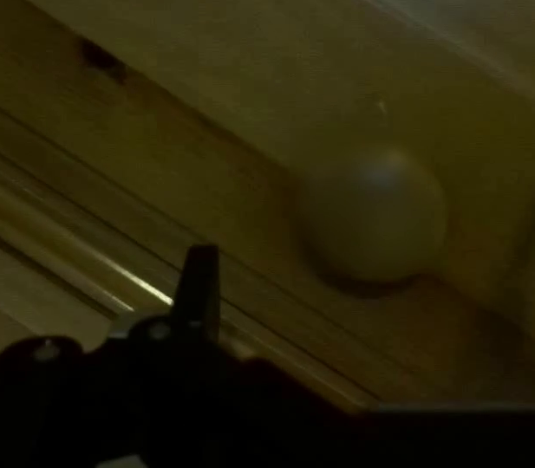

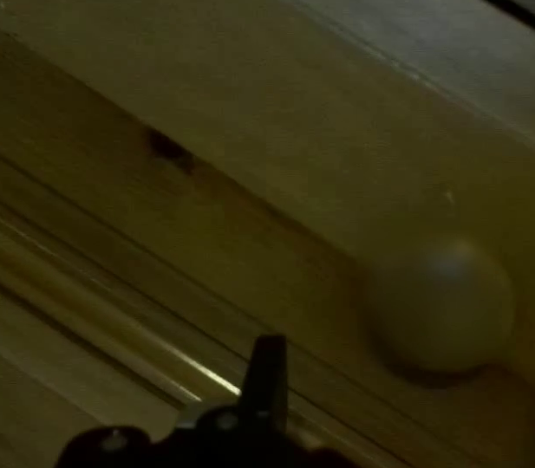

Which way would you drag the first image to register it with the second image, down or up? down
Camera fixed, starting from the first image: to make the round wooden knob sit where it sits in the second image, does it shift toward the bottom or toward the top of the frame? toward the bottom
